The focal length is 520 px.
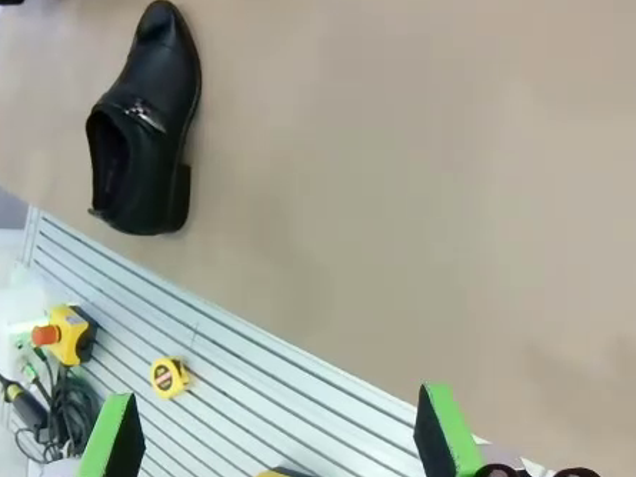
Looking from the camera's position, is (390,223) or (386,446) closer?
(390,223)

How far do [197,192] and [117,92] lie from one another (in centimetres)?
13.5

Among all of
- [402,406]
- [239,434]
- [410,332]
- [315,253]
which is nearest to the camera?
[410,332]

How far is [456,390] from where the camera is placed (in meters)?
0.393

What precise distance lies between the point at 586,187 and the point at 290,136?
265 millimetres

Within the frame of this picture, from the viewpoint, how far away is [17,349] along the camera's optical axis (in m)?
0.827

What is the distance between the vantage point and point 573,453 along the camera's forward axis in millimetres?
341

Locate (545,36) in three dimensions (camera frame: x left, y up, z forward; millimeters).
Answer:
(-182, 158, 363)

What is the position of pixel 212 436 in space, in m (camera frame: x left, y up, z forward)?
(0.147, -0.282, 0.693)

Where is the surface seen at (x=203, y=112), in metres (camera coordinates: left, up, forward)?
(0.120, 0.135, 0.534)

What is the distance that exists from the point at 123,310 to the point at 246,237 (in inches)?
15.68

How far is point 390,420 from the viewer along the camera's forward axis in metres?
0.559

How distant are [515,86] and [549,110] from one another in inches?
1.32

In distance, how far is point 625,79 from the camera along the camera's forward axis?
1.089 feet

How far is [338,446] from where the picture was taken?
590mm

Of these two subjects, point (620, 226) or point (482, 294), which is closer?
point (620, 226)

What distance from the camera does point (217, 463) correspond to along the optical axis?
2.248 ft

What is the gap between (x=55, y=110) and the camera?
2.255 feet

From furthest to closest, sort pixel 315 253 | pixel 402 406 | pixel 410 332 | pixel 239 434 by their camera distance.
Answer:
1. pixel 239 434
2. pixel 402 406
3. pixel 315 253
4. pixel 410 332

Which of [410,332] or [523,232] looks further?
[410,332]

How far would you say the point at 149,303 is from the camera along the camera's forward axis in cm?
76.4

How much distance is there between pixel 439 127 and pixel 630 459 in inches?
11.88

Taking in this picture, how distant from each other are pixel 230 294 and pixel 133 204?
131 mm
